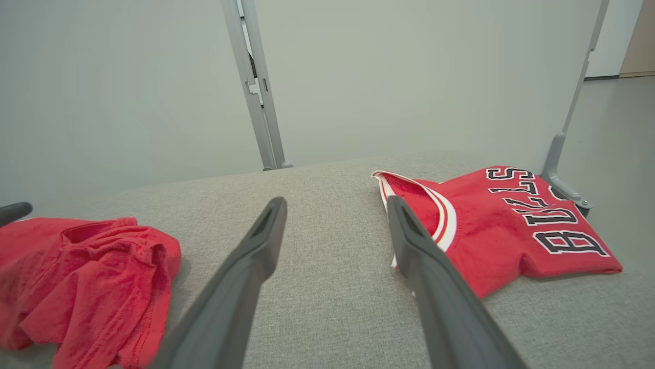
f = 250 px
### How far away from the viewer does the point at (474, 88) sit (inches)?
29.8 inches

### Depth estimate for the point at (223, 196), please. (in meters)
0.409 meters

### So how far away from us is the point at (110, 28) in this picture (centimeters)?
61.9 centimeters

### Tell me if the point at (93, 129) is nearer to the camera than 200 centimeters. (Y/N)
Y

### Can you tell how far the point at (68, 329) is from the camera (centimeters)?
17.5 centimeters

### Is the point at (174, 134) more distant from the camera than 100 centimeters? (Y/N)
N

